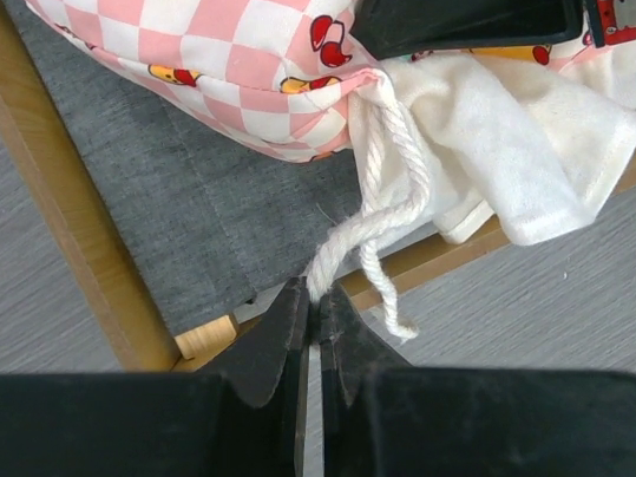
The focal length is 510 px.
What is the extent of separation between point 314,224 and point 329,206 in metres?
0.01

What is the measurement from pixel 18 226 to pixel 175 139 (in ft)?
0.52

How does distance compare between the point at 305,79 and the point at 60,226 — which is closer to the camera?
the point at 305,79

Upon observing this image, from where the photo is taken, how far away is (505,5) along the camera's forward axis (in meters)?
0.15

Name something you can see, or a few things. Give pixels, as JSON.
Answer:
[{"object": "white cord", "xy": [395, 194]}]

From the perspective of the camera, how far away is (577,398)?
0.03m

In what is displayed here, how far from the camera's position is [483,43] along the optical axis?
161 millimetres

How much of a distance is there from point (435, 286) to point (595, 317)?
11.4 cm

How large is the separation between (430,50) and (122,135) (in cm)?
16.1

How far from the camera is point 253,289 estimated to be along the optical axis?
10.86 inches

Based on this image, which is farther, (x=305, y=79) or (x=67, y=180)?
(x=67, y=180)

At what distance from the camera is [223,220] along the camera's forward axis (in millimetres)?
273

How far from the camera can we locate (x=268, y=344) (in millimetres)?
92

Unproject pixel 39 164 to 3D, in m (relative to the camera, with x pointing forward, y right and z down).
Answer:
(0.232, -0.128, -0.034)

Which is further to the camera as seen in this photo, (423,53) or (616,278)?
(616,278)

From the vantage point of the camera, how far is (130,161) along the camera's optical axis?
10.20 inches

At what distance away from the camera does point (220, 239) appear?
27.2 centimetres

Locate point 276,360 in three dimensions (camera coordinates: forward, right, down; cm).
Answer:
(8.4, -0.7, 2.0)
